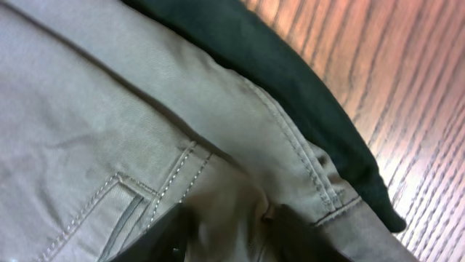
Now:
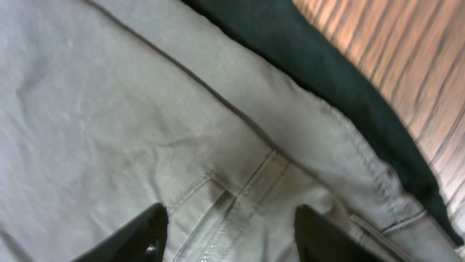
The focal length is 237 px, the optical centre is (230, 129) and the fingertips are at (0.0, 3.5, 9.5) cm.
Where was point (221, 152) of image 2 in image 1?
[128, 147]
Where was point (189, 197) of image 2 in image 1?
[93, 209]
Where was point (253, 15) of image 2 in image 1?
out of view
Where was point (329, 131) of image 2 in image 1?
[253, 114]
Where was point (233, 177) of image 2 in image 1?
[145, 177]
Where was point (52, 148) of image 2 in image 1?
out of view
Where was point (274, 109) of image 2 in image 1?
[186, 90]
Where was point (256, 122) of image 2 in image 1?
[168, 107]
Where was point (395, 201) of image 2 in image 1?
[328, 189]
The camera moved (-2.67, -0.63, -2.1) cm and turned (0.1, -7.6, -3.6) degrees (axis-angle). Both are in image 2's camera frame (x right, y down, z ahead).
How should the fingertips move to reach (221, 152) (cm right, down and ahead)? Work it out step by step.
In image 1: (128, 147)
Lens distortion: small
Without the rotation = (128, 147) rotated by (-0.1, 7.6, 3.6) degrees = (163, 141)
Disparity in x = 163 − 221 = -58 px
Pixels from centre = 163 − 230 = -67 px
Depth = (focal length × move right − pixels from centre × move ahead) ÷ disparity = (237 × (-2.67) − (-67) × (-2.1)) ÷ (-58) = (-632.79 − 140.7) ÷ (-58) = -773.49 ÷ (-58) = 13.3 cm
Right of the camera = (x − centre x) × depth ÷ focal length = (221 − 230) × 13.3 ÷ 237 = -0.5 cm
Down from the camera = (y − centre y) × depth ÷ focal length = (152 − 129) × 13.3 ÷ 237 = 1.3 cm
From the fingertips = (right, down, depth) − fingertips = (-0.5, 1.3, 13.3) − (0.0, 3.5, 9.5) = (-0.5, -2.2, 3.8) cm
Between the fingers? no
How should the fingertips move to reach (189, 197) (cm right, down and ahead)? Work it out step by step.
In image 1: (93, 209)
Lens distortion: small
Without the rotation = (93, 209) rotated by (-0.1, 7.6, 3.6) degrees = (128, 197)
Disparity in x = 128 − 189 = -61 px
Pixels from centre = 128 − 230 = -102 px
Depth = (focal length × move right − pixels from centre × move ahead) ÷ disparity = (237 × (-2.67) − (-102) × (-2.1)) ÷ (-61) = (-632.79 − 214.2) ÷ (-61) = -846.99 ÷ (-61) = 13.9 cm
Right of the camera = (x − centre x) × depth ÷ focal length = (189 − 230) × 13.9 ÷ 237 = -2.4 cm
Down from the camera = (y − centre y) × depth ÷ focal length = (197 − 129) × 13.9 ÷ 237 = 4.0 cm
From the fingertips = (right, down, depth) − fingertips = (-2.4, 4.0, 13.9) − (0.0, 3.5, 9.5) = (-2.4, 0.5, 4.4) cm
Between the fingers? no
